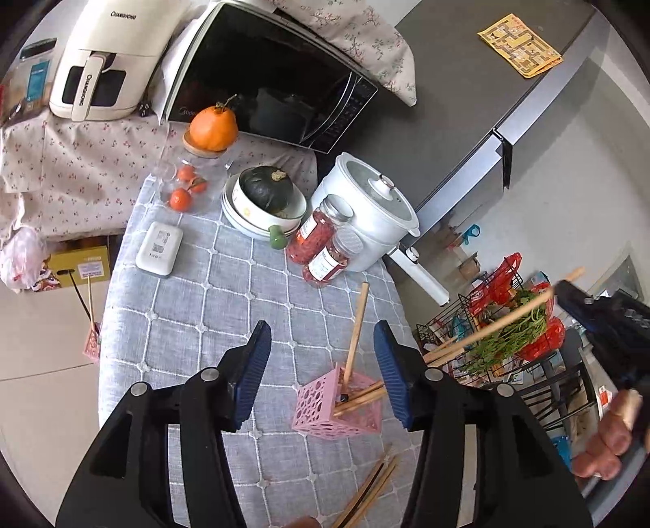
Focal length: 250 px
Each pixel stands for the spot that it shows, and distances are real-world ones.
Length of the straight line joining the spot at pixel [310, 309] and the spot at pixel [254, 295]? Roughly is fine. 0.11m
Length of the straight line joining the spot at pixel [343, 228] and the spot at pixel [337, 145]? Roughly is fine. 0.54m
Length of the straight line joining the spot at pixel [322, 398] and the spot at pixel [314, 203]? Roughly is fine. 0.39m
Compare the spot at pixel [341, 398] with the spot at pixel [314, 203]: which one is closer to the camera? The spot at pixel [341, 398]
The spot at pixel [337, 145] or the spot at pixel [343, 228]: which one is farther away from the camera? The spot at pixel [337, 145]
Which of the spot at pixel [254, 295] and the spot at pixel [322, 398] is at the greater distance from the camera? The spot at pixel [254, 295]
